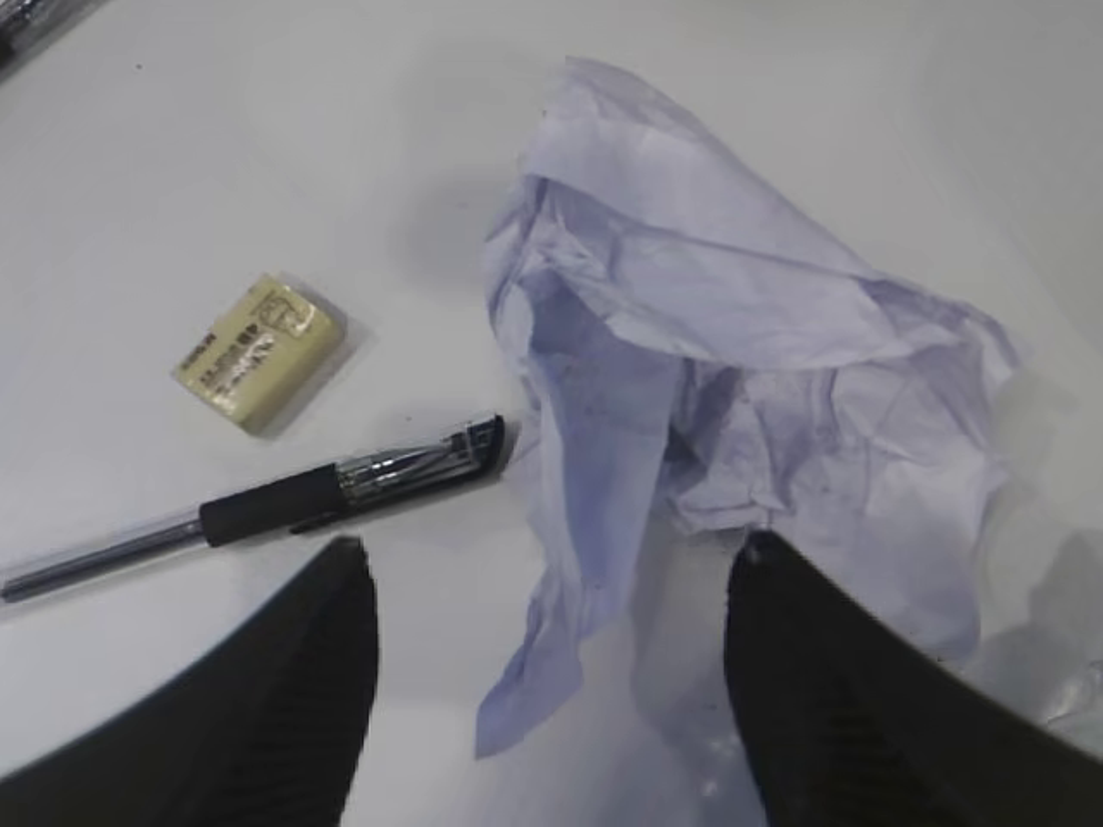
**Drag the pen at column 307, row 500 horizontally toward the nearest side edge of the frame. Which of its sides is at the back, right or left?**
right

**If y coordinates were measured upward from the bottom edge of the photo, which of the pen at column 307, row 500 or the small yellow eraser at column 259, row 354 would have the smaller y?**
the pen

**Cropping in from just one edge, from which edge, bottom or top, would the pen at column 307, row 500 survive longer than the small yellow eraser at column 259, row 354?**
top

